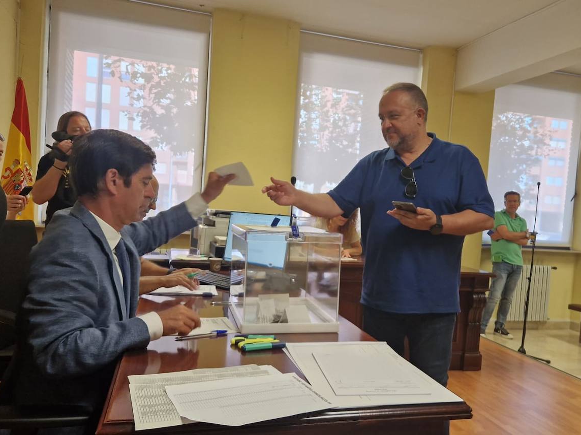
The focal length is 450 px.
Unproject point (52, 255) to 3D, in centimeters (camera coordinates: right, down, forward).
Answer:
(-54, 9, 100)

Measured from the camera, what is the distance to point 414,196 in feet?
5.60

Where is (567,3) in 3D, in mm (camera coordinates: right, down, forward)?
(2227, -1725, 3650)

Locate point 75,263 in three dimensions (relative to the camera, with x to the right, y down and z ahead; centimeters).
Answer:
(-49, 10, 101)

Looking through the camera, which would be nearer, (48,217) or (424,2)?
(48,217)

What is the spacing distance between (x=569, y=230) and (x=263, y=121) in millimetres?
3978

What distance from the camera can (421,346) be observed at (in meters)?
1.65

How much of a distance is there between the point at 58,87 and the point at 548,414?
4679 millimetres

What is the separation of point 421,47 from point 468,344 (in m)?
3.27

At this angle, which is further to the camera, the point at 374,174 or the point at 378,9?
the point at 378,9

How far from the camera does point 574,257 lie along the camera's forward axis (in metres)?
5.53

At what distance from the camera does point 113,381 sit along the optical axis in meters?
0.93

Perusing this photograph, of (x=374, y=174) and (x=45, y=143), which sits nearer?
(x=374, y=174)

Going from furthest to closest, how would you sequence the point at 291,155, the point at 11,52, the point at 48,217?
the point at 291,155 → the point at 11,52 → the point at 48,217

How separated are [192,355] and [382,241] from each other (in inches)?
35.4

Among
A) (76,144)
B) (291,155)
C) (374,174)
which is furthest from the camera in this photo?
(291,155)

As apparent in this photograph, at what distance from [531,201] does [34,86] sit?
17.9 feet

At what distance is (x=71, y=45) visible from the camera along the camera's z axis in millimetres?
4087

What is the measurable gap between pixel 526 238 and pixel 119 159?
4701mm

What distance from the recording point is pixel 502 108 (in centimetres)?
527

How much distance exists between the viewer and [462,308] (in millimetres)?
3589

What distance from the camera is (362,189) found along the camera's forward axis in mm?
1902

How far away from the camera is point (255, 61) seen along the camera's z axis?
4.47 metres
